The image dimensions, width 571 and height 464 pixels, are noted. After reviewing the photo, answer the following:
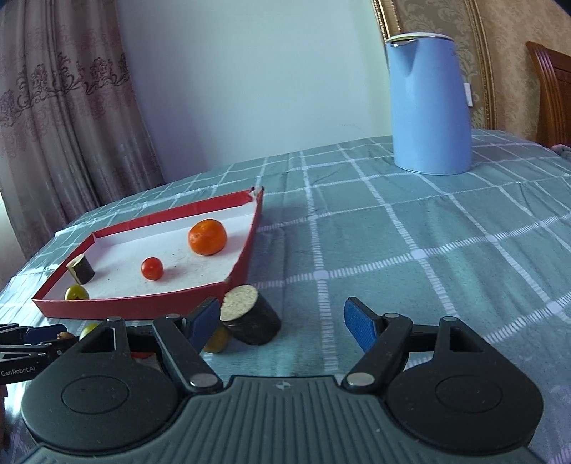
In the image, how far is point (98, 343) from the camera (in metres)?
0.068

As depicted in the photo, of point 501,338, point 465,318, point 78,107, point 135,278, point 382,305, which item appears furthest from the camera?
point 78,107

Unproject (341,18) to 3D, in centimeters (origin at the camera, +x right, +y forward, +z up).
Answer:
(22.7, 74.9, 84.3)

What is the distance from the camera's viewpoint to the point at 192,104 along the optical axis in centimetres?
110.6

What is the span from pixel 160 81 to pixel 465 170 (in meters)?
1.335

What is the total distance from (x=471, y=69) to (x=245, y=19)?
0.911 m

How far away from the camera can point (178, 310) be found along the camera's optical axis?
0.678 feet

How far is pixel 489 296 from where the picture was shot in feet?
0.500

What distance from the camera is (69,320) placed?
9.48 inches

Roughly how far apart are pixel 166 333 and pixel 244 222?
272mm

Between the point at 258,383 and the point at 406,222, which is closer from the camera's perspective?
the point at 258,383

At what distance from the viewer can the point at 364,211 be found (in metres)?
0.303

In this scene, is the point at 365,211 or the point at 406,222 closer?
the point at 406,222

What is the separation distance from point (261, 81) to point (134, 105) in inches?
28.43

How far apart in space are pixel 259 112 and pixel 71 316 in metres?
1.053

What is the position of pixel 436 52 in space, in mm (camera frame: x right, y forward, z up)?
(225, 271, 271)

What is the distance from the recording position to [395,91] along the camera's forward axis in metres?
0.366

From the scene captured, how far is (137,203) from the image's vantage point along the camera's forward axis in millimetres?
609

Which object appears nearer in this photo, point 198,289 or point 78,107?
point 198,289

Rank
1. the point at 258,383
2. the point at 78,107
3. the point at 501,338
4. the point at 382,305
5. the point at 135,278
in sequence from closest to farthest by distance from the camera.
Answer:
the point at 258,383 < the point at 501,338 < the point at 382,305 < the point at 135,278 < the point at 78,107

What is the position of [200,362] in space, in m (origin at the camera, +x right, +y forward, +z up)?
(-0.022, 0.063, -0.033)

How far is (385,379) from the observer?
57mm

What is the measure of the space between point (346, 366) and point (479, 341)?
9.8 cm
